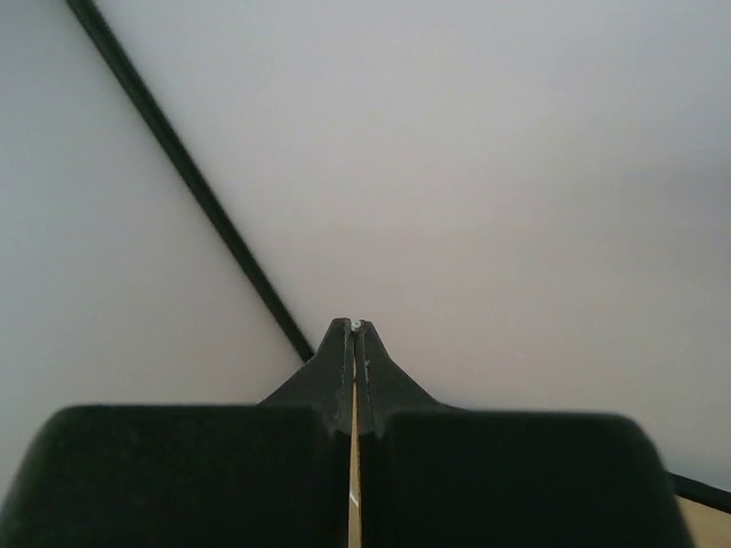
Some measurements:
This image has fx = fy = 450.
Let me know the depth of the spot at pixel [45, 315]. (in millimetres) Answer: 710 mm
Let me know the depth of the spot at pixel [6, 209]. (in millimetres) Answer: 668 mm
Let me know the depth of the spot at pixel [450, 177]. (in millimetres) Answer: 505 mm
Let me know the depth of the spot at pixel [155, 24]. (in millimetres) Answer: 641 mm
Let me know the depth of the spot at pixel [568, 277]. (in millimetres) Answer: 500 mm
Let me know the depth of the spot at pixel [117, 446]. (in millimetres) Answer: 31 mm
